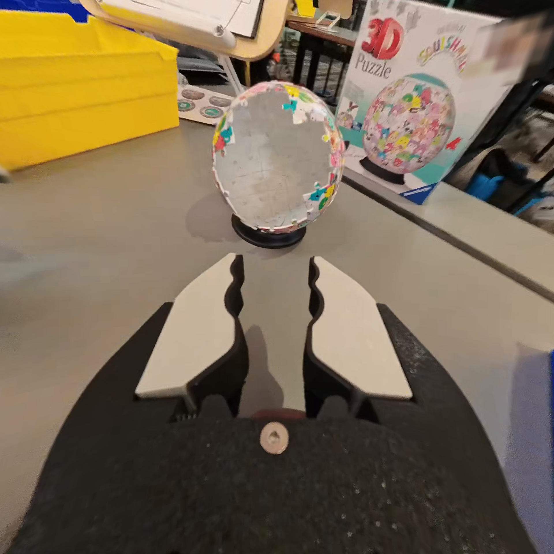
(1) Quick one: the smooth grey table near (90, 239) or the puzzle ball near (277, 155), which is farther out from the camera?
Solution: The smooth grey table
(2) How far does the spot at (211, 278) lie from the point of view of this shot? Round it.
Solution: Approximately 4 inches
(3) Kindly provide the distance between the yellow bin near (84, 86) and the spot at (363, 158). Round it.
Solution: Approximately 15 inches
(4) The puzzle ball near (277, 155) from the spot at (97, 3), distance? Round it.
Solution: Approximately 18 inches
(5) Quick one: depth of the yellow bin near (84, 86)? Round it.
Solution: Approximately 11 inches
